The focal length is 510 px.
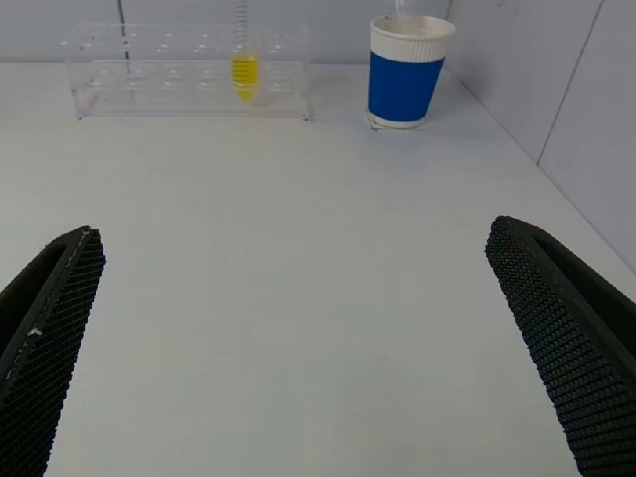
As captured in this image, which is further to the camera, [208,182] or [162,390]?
[208,182]

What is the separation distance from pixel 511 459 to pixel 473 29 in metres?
0.510

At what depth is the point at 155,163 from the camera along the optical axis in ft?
1.417

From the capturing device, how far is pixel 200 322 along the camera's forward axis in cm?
28.7

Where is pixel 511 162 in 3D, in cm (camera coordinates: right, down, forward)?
(17.0, -6.7, 48.1)

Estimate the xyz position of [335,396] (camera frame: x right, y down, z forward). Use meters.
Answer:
(0.008, 0.079, 0.255)

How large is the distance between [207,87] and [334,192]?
201mm

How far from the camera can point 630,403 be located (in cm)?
8.1

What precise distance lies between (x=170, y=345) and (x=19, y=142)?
0.995ft

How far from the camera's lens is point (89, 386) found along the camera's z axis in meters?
0.243

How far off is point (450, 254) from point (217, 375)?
18.5 centimetres

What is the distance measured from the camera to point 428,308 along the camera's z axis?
31.4cm

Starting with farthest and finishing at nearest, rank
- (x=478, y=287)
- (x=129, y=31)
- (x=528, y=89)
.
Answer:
(x=129, y=31) > (x=528, y=89) > (x=478, y=287)

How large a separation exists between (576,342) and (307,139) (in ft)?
1.359

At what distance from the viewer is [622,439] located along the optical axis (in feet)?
0.270

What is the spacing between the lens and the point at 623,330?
0.095 metres

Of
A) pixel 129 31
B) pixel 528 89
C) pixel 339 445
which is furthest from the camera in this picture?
pixel 129 31

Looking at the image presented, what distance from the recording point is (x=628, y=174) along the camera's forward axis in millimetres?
369

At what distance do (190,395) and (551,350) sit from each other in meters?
0.188

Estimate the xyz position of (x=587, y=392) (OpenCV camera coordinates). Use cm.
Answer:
(4.5, 2.6, 9.1)

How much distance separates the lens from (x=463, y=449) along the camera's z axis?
0.238 metres

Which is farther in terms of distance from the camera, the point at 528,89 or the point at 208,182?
the point at 528,89
